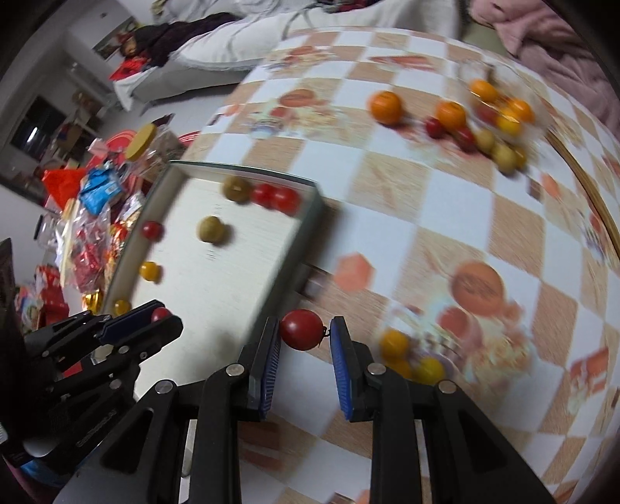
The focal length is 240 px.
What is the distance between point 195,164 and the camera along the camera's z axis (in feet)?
0.757

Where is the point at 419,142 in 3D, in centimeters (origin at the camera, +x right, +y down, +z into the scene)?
(11.5, -12.1, 19.4)

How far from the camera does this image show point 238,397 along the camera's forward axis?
2.70 inches

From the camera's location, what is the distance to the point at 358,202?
0.197 metres

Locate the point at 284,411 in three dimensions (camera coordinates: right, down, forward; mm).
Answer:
(-16, 120, 168)

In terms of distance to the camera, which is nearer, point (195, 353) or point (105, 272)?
point (195, 353)

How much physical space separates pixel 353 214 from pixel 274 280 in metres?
0.088

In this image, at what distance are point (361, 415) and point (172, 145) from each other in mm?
638

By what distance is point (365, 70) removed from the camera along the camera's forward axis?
0.244 m

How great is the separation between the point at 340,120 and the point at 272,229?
0.480ft

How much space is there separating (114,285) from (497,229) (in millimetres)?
412

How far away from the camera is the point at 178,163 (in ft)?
0.793

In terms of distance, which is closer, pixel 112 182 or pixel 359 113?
pixel 359 113

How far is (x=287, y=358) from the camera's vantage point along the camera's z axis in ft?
0.591

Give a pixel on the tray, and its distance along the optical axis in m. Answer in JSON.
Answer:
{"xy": [310, 209], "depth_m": 0.175}

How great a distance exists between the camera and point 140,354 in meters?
0.111

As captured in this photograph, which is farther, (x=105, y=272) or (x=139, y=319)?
(x=105, y=272)

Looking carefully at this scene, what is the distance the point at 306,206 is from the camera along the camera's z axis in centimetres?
17.1
